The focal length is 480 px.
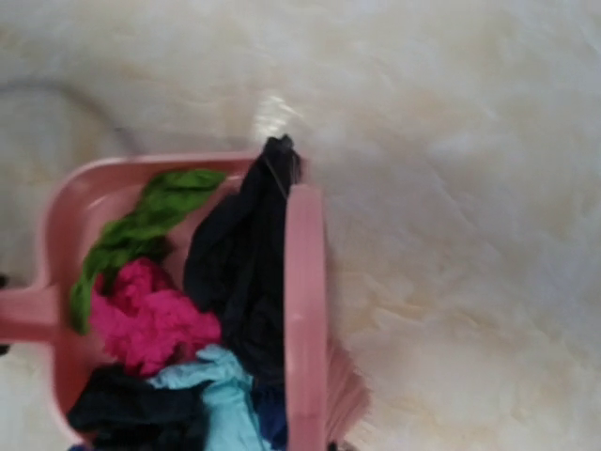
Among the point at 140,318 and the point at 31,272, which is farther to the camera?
the point at 31,272

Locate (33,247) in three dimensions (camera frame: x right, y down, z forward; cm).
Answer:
(-13.8, 1.1, 23.2)

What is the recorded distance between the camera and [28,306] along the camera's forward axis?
0.199 meters

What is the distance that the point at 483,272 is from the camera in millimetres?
224

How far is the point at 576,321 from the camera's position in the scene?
22.1 cm

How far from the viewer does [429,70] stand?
228 millimetres

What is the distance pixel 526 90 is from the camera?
0.741 ft

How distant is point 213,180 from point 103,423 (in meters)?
0.120

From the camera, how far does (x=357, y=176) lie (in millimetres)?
228

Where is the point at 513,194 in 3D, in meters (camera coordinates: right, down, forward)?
(0.107, -0.016, 0.225)

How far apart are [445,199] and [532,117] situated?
0.064m

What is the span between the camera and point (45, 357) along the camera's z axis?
198 mm

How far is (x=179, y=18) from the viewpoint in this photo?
233 mm

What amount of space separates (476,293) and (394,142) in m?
0.084

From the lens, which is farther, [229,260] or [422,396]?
[422,396]

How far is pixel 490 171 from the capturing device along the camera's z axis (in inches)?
8.87

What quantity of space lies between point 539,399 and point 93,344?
22.6 cm

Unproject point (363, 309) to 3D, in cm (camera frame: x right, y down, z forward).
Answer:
(3.2, 4.0, 22.6)

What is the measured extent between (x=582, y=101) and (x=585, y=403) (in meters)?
0.159

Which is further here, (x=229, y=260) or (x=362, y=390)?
(x=362, y=390)

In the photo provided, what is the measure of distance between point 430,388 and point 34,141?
0.240 meters
